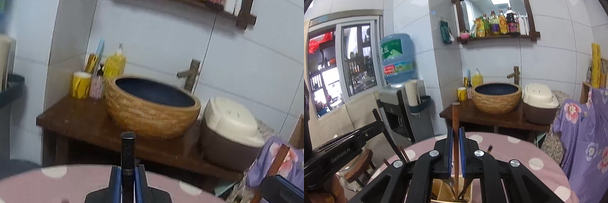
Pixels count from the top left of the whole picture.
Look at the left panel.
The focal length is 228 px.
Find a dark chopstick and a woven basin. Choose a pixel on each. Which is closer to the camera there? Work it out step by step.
Dark chopstick: at (127, 199), depth ≈ 11.8 cm
Woven basin: at (152, 106), depth ≈ 75.0 cm
Depths: 11.8 < 75.0
Closer: dark chopstick
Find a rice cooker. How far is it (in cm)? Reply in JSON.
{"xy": [231, 132], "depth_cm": 67.9}
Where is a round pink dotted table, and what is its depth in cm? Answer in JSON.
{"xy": [9, 199], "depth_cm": 42.1}
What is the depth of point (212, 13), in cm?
99.4
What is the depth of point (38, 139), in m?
0.916
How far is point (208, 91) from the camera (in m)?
1.136
